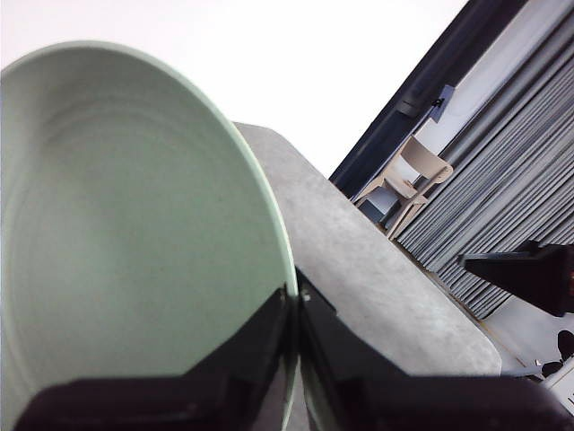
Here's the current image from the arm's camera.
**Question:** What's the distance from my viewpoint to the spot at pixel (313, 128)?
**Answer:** 130.6 centimetres

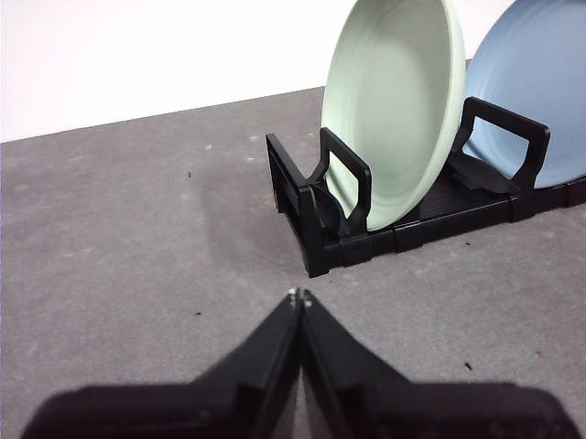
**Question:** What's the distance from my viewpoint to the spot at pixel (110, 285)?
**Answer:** 34.8 centimetres

